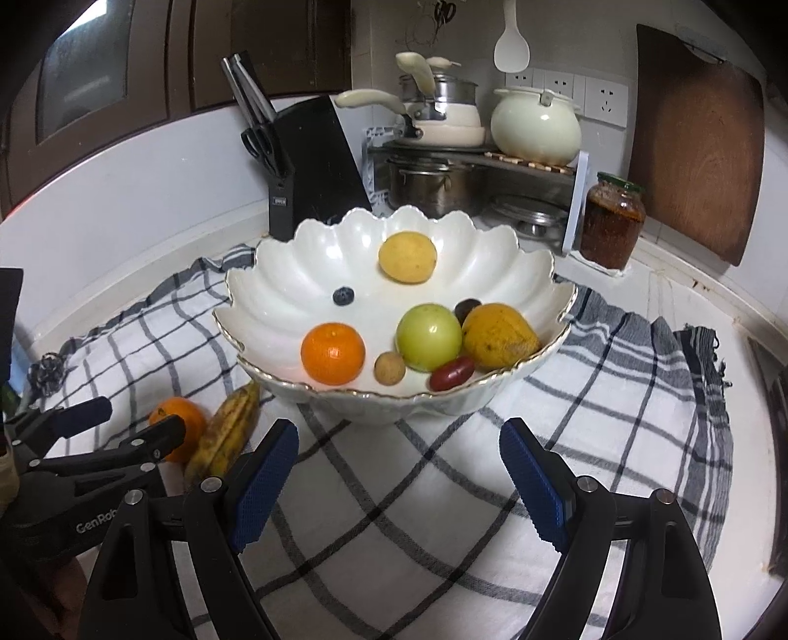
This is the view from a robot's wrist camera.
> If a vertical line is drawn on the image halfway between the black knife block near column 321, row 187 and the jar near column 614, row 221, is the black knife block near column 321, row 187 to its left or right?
left
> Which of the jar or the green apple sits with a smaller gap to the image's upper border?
the jar
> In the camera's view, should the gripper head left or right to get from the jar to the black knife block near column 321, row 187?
left
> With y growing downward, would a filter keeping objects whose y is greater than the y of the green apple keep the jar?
no
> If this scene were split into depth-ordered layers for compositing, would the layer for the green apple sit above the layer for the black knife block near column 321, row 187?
yes
